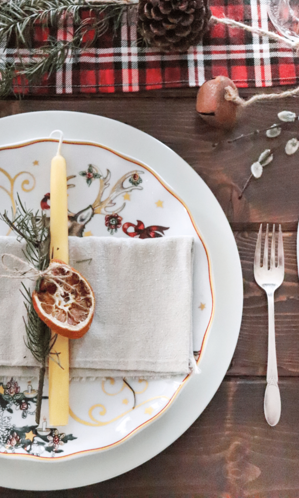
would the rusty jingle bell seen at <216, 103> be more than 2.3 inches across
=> no
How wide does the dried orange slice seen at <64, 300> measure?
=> 2.6 inches
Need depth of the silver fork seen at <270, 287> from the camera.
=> 20.6 inches
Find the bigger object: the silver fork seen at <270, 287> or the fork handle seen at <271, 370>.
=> the silver fork
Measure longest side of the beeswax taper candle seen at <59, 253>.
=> 9.4 inches
